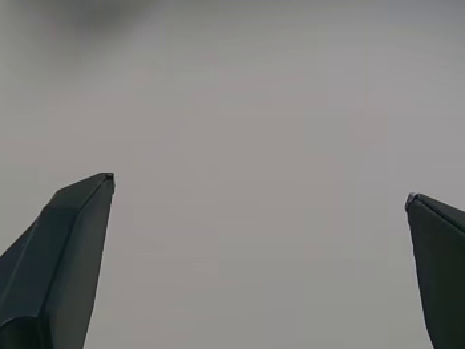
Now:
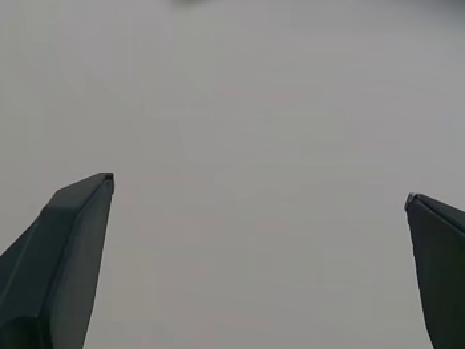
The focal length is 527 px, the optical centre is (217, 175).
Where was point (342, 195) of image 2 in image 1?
[256, 131]
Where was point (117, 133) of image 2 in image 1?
[32, 118]
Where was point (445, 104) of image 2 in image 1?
[337, 23]
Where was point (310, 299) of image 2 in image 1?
[243, 234]
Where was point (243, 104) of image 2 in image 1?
[149, 63]
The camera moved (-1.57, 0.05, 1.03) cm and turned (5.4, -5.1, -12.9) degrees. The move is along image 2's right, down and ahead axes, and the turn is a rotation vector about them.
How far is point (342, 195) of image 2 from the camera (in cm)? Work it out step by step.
In image 1: (256, 131)
Lens distortion: small
Corrected for the turn = (256, 131) rotated by (-5.4, 5.1, 12.9) degrees = (306, 195)
Parallax in x = 306 - 342 = -36 px
Pixels from centre = 306 - 217 = 89 px
Depth = (focal length * move right - pixels from centre * move ahead) / parallax = (527 * (-1.57) - 89 * 1.03) / (-36) = (-827.39 - 91.67) / (-36) = -919.06 / (-36) = 25.5 cm
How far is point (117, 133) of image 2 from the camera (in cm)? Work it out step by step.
In image 1: (32, 118)
Lens distortion: small
Corrected for the turn = (32, 118) rotated by (-5.4, 5.1, 12.9) degrees = (95, 135)
Parallax in x = 95 - 117 = -22 px
Pixels from centre = 95 - 217 = -122 px
Depth = (focal length * move right - pixels from centre * move ahead) / parallax = (527 * (-1.57) - (-122) * 1.03) / (-22) = (-827.39 - (-125.66)) / (-22) = -701.73 / (-22) = 31.9 cm
